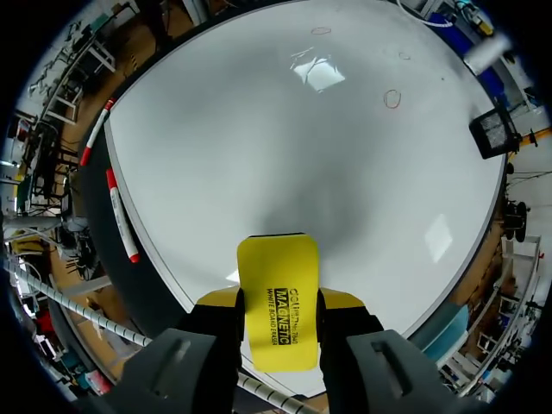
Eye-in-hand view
Query: What's the distance to the surface at <153, 297> from the camera position? Tell me briefly.
Result: I'd say 171 mm.
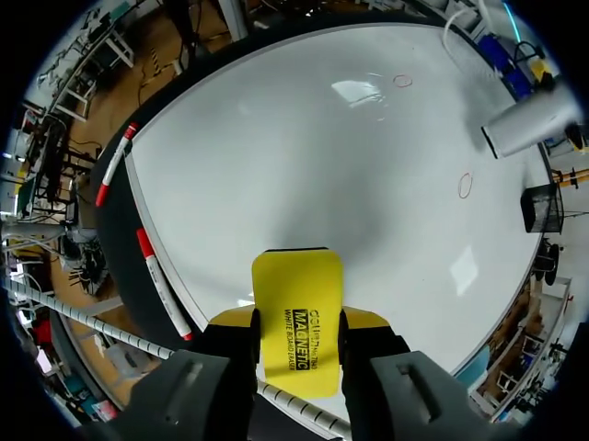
Query: What's the distance to the surface at <303, 378> from the camera position? Tell me briefly.
Result: I'd say 88 mm.
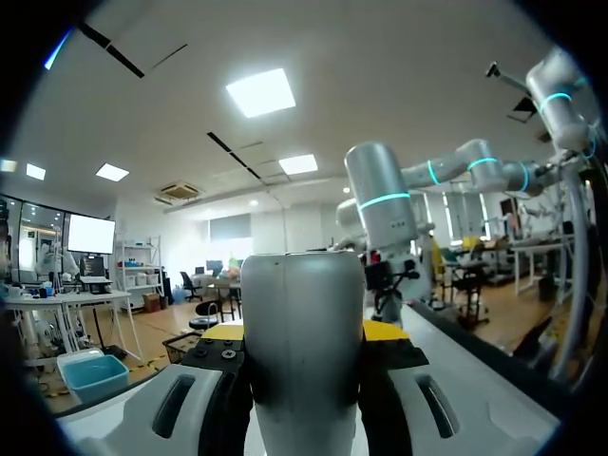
Query: What's the distance to the surface at <250, 67> from the camera position? Tell me briefly.
Result: I'd say 1295 mm.
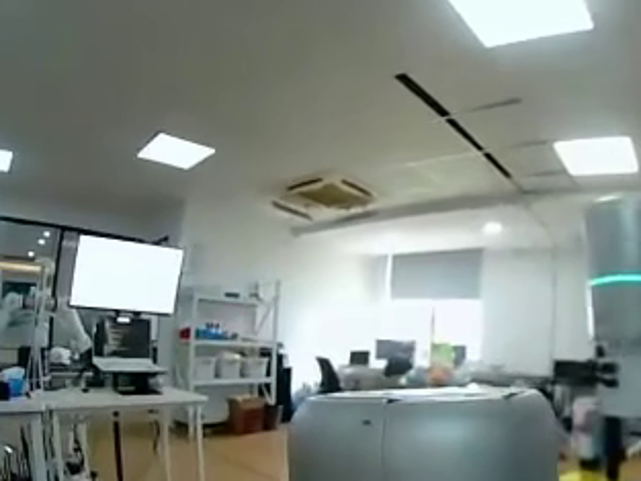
Query: What's the distance to the surface at <570, 177> from the camera position? Tell me briefly.
Result: I'd say 3416 mm.
